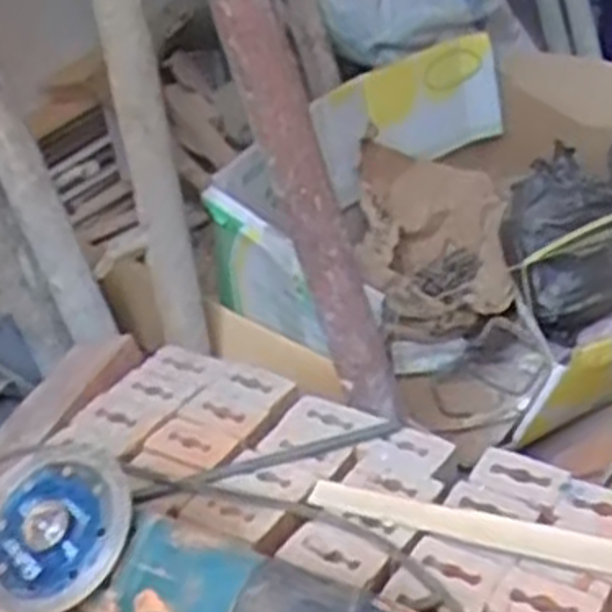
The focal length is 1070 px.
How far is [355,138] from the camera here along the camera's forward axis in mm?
1284

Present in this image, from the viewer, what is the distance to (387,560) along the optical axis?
0.673m

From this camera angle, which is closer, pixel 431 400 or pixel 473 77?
pixel 431 400

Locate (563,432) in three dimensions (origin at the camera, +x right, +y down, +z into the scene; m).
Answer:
(0.252, 0.124, 1.028)

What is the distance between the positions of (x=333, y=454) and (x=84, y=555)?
0.702 feet

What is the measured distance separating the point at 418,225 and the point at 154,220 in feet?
1.272

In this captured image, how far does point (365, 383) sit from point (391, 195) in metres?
0.531

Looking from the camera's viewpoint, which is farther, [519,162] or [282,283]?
[519,162]

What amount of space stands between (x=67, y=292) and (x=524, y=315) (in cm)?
49.6

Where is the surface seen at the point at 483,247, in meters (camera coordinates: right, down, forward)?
(0.222, -0.073, 1.323)

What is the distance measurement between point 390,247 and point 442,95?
0.247 m

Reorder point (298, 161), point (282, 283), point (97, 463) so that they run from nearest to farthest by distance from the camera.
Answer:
point (97, 463) → point (298, 161) → point (282, 283)

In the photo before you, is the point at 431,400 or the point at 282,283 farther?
the point at 431,400

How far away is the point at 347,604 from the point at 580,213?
740 mm

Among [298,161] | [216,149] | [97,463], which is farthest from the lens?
[216,149]

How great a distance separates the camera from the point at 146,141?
38.49 inches

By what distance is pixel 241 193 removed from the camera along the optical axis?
1101 millimetres

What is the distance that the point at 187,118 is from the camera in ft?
4.597

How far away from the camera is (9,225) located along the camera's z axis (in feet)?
3.255

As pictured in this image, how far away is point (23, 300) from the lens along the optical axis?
40.78 inches

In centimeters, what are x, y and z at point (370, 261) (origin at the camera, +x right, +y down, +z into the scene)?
(7.7, -5.4, 127.2)

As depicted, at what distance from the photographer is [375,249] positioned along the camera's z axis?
1.286 metres

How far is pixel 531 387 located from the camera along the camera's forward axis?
1.128m
